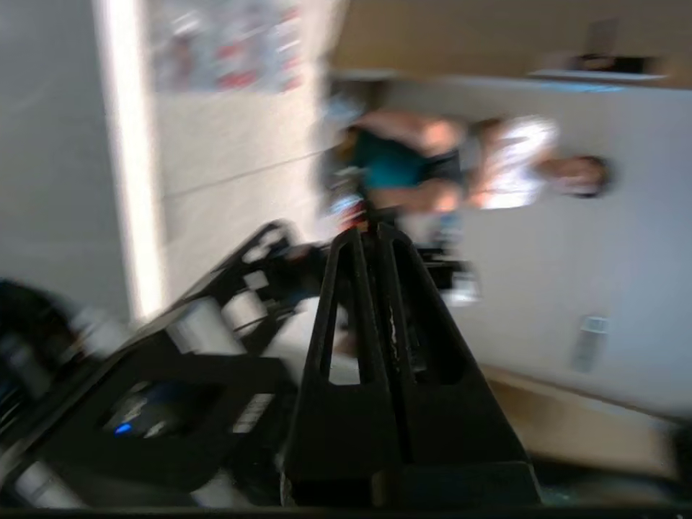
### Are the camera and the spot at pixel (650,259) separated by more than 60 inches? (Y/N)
Y

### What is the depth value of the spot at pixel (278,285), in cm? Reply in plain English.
The spot at pixel (278,285) is at a depth of 72.6 centimetres.

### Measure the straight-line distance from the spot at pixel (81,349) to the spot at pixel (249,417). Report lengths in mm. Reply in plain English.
The vector from the spot at pixel (81,349) to the spot at pixel (249,417) has a length of 571 millimetres.

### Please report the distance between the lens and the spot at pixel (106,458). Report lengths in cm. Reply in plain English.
The spot at pixel (106,458) appears at a camera distance of 38.3 centimetres.

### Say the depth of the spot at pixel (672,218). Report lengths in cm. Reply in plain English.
Seen from the camera, the spot at pixel (672,218) lies at a depth of 207.7 centimetres.

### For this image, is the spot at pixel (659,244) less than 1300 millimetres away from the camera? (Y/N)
N

